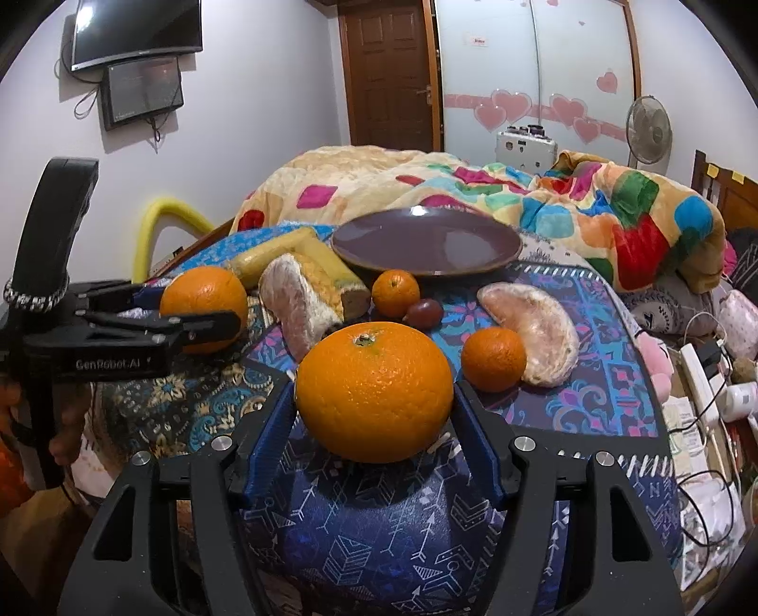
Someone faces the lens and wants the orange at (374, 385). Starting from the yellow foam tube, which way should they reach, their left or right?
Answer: left
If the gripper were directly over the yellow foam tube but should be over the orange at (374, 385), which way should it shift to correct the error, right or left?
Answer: right
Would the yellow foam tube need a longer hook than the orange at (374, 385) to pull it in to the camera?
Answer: yes
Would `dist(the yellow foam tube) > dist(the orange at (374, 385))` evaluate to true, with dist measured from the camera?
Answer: yes
